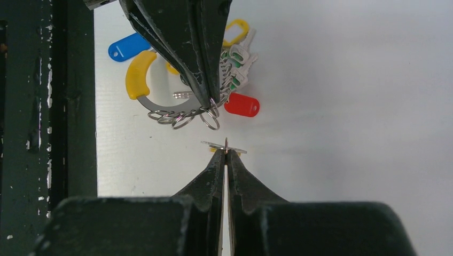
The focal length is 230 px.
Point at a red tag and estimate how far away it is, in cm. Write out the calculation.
Location: (242, 105)
Opposite edges: (239, 114), (244, 95)
Span in pixels = √((244 - 239)² + (114 - 95)²) = 20 px
Real span ≈ 2.2 cm
Depth = focal length × real span / span in pixels = 230 × 2.2 / 20 = 25.3 cm
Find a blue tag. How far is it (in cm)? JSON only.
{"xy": [132, 45], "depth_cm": 25.3}
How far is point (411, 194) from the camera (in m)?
0.284
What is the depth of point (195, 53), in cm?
12.6
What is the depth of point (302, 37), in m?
0.299
